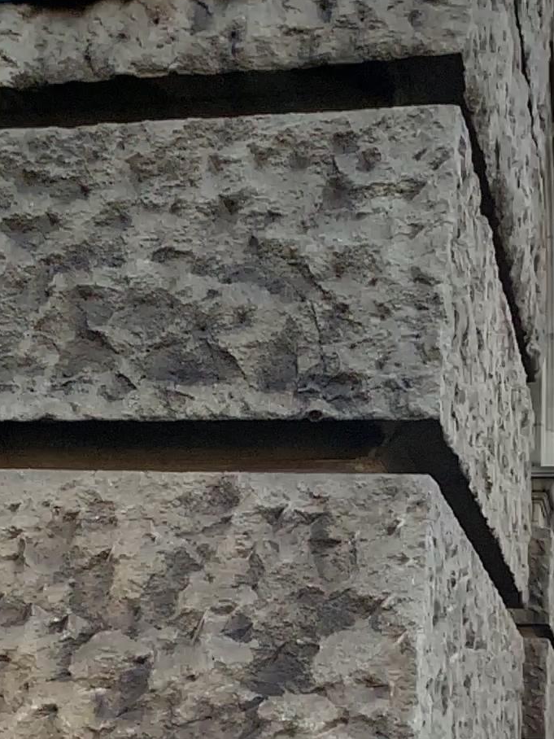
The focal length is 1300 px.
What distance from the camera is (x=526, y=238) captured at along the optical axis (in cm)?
174

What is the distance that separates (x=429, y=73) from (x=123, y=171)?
443 mm

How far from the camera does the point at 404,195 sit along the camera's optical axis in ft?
5.68

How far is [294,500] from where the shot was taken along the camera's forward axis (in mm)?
1600

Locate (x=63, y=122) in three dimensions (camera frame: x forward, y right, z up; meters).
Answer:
(1.96, -0.31, 0.36)

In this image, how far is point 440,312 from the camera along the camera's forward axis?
1.70m

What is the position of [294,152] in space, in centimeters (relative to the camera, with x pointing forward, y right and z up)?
(179, 2, 29)

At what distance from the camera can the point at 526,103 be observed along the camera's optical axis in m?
1.78

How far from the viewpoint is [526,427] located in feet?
5.68

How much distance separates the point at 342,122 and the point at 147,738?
2.79 ft

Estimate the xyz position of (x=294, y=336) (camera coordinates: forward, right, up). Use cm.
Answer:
(170, 2, 4)

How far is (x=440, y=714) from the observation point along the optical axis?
66.7 inches

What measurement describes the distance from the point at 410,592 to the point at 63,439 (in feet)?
1.80

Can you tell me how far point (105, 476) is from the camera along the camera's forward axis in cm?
171

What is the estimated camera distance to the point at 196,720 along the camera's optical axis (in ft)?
5.06
